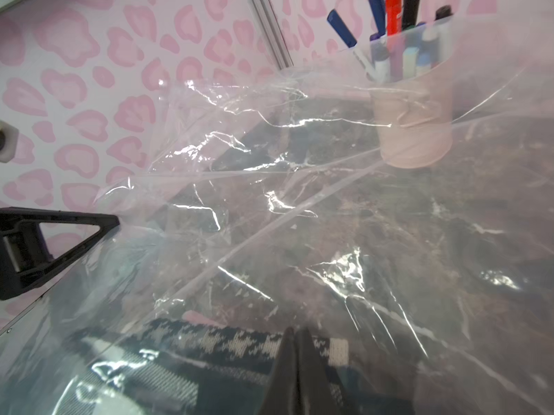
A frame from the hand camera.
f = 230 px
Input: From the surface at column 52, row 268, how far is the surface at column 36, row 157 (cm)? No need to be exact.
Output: 44 centimetres.
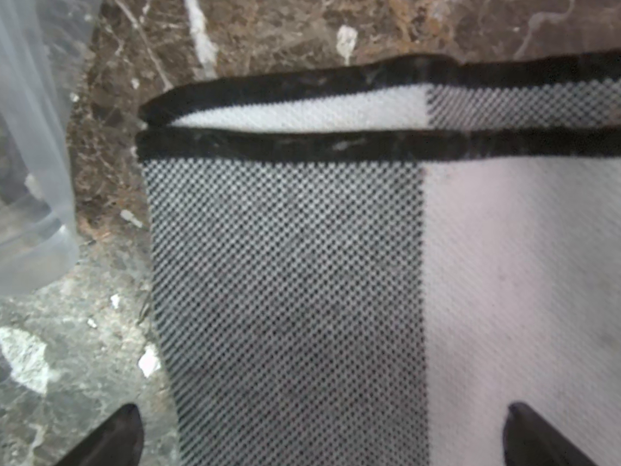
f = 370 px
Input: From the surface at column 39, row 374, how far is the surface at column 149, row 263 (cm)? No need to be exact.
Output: 5 centimetres.
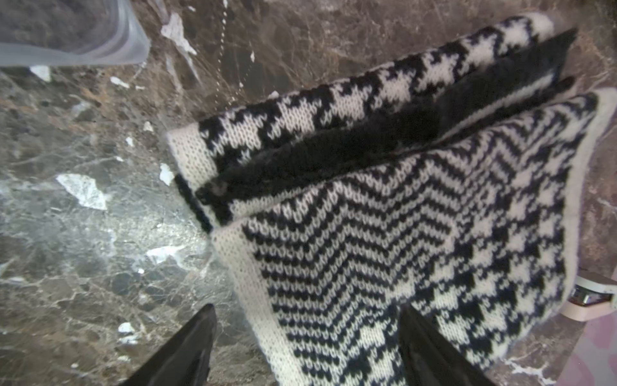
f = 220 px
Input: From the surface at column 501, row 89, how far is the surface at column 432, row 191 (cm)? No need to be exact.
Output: 8 centimetres.
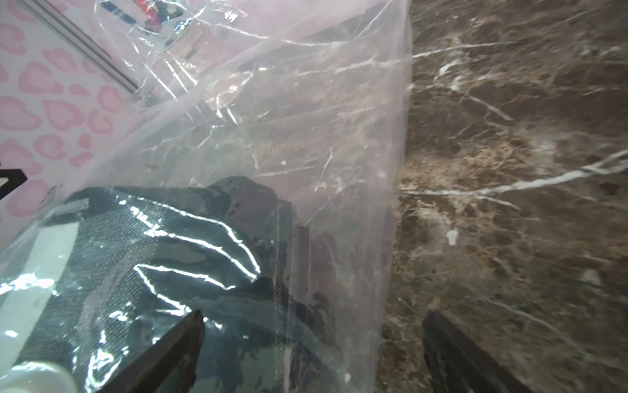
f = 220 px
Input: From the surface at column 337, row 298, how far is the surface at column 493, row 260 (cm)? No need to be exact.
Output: 11 centimetres.
